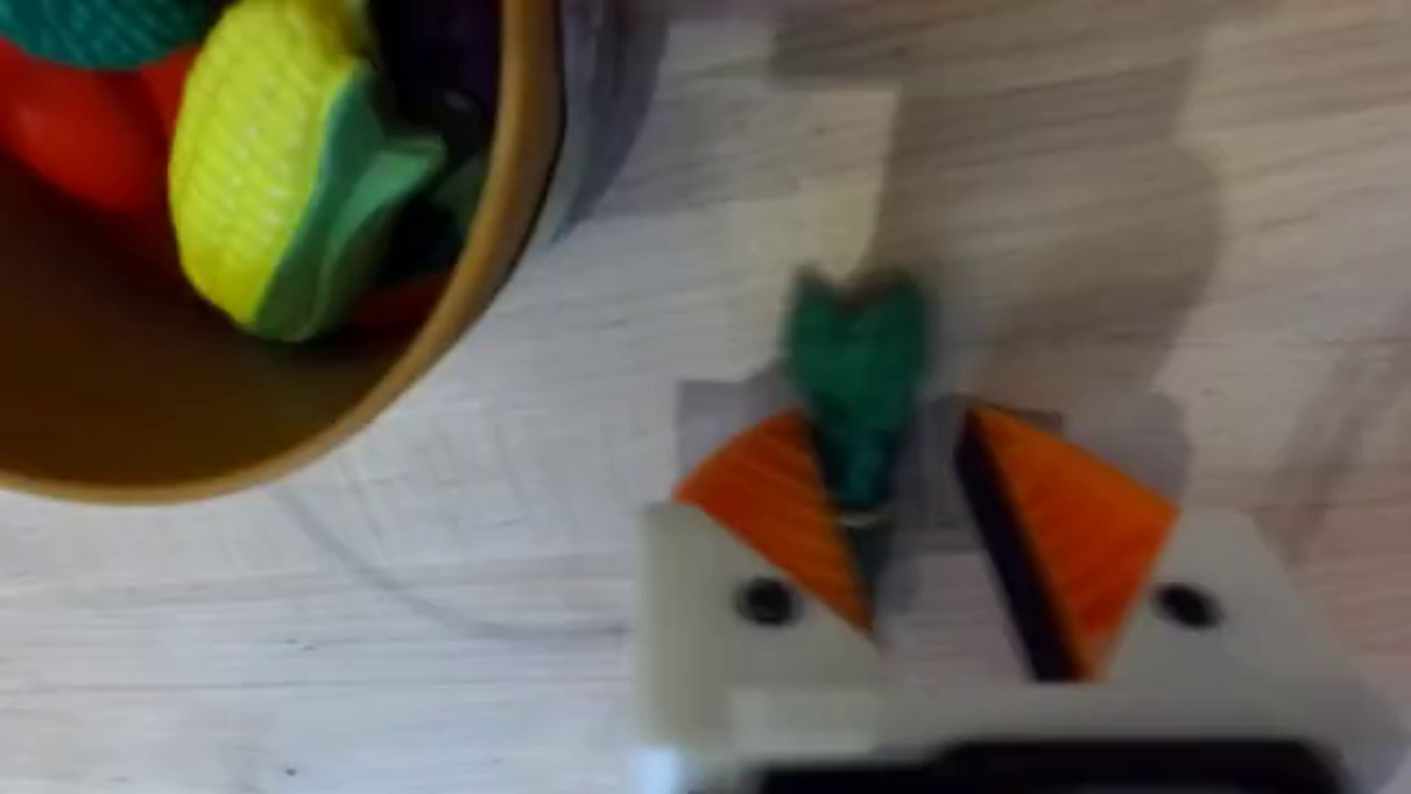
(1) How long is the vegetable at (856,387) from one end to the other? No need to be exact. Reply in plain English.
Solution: Taking its longest dimension, the vegetable at (856,387) measures about 6 cm.
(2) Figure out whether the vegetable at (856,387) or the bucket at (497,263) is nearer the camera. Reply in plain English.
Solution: Between the bucket at (497,263) and the vegetable at (856,387), the lens is nearest to the bucket.
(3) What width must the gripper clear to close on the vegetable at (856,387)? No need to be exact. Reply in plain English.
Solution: Width-wise, the vegetable at (856,387) comes in at 3 cm.
